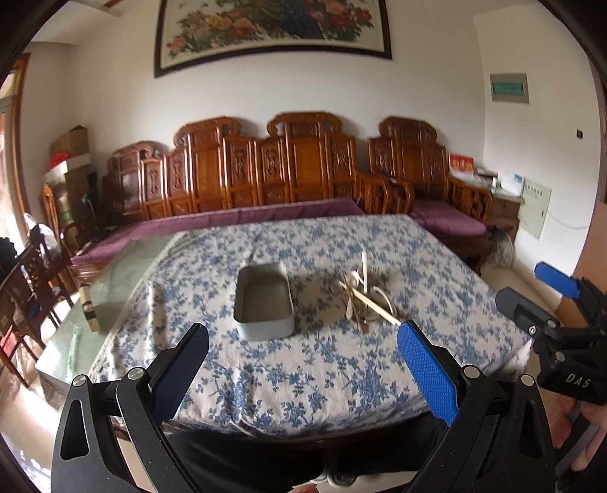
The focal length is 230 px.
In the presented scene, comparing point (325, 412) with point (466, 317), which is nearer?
point (325, 412)

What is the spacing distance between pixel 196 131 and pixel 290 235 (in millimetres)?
1209

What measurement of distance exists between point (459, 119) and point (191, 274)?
7.473ft

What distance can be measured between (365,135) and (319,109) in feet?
1.283

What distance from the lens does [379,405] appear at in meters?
0.315

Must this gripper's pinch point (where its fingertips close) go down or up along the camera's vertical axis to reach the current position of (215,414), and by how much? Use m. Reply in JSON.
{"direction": "down", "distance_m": 0.223}

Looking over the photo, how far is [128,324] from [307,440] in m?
0.514

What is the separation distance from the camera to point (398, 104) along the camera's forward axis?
140.5 cm

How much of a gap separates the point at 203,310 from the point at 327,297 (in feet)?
1.009

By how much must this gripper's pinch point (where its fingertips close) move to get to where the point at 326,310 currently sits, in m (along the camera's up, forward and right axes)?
(-0.085, 0.391, 0.054)

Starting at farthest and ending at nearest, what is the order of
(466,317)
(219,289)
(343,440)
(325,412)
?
(219,289) → (466,317) → (343,440) → (325,412)

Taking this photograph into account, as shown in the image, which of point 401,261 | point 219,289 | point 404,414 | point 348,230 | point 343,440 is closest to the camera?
point 404,414

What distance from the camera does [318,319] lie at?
50.2 cm

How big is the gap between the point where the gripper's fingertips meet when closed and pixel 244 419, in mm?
296

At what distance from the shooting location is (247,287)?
23.69 inches

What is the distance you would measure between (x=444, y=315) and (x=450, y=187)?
60.92 inches

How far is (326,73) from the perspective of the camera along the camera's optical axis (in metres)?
1.285

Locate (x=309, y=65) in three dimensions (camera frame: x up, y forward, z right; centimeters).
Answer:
(137.9, 124.5, 4.3)

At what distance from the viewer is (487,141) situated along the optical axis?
4.837 ft

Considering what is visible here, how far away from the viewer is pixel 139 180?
4.724 feet

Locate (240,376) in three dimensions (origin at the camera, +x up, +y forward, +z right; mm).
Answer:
(-215, 373, -114)

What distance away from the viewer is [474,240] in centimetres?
116.5

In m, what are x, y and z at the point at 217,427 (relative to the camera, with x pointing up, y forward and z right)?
(-0.283, 0.294, -0.143)

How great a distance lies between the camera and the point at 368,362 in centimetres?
39.2

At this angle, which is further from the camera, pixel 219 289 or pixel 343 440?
pixel 219 289

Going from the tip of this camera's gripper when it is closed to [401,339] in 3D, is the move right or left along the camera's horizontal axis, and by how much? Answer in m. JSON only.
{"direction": "right", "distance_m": 0.051}

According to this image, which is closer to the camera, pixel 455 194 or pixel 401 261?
pixel 401 261
